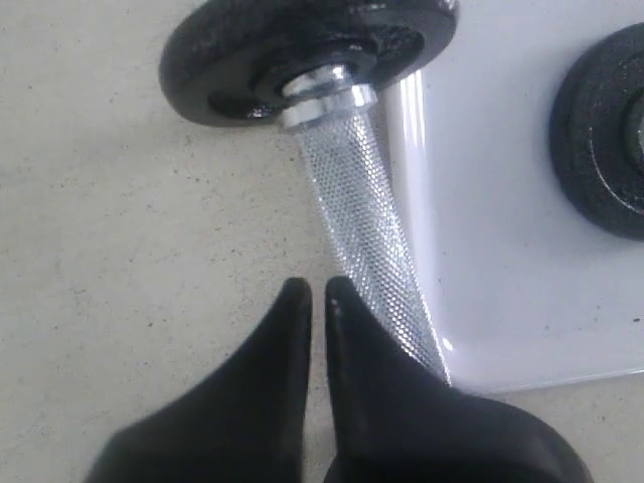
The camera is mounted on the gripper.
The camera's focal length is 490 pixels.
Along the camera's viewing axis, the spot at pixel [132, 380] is 200 millimeters out.
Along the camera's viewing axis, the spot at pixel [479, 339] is 216 millimeters out.
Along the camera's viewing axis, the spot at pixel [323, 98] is 145 millimeters out.
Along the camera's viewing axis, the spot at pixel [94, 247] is 198 millimeters out.
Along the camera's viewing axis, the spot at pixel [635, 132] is 206 millimeters out.
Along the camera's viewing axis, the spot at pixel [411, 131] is 209 millimeters out.
